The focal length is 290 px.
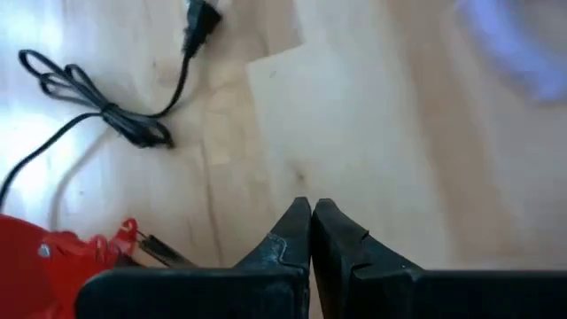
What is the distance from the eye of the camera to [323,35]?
19.7cm

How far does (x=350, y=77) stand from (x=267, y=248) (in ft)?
0.50

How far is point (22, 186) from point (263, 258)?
28.8cm

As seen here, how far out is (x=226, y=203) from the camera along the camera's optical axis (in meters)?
0.20

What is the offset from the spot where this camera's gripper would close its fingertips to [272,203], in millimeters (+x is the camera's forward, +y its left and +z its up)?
(85, 19, -9)

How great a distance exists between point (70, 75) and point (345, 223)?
0.883 ft

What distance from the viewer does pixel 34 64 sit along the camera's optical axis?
25.5cm

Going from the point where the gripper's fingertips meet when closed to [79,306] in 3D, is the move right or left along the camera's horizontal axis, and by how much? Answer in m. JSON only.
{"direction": "left", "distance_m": 0.035}

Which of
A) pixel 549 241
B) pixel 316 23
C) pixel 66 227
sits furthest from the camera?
pixel 66 227

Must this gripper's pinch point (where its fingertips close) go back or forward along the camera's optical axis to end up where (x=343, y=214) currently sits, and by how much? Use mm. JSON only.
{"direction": "back", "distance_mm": 21}

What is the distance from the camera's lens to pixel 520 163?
16.4 centimetres

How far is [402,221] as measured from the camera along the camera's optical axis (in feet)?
0.57

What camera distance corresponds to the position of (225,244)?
7.83 inches

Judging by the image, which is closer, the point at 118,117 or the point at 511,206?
the point at 511,206

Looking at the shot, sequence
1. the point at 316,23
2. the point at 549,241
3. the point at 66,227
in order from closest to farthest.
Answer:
the point at 549,241, the point at 316,23, the point at 66,227

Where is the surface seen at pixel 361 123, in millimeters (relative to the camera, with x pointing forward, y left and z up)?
(186, -49, 25)

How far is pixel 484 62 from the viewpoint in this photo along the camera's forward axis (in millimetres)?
173

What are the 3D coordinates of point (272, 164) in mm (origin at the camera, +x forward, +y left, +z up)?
(197, 9, -2)

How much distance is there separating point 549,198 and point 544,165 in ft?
0.06

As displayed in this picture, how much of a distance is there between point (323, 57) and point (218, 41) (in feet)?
0.27

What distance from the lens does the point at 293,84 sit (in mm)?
199

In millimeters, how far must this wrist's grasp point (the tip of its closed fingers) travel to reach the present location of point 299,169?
84

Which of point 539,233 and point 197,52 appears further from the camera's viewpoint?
point 197,52

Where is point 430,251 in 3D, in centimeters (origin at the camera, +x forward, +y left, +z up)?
(17.0, -8.6, -5.3)

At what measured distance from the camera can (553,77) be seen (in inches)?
6.46

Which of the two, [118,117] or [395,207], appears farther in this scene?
[118,117]
